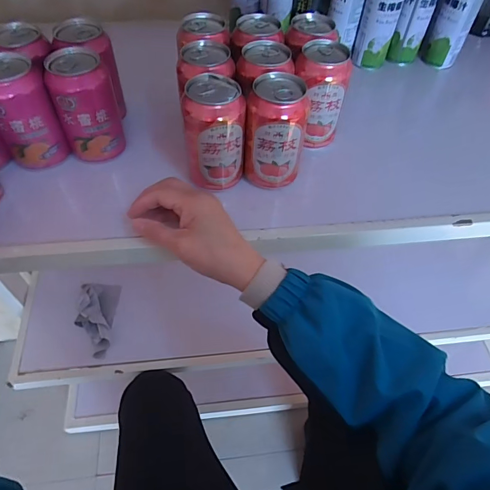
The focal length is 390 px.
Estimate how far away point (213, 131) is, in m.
0.390
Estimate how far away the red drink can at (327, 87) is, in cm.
46.9
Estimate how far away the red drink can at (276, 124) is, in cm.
42.4
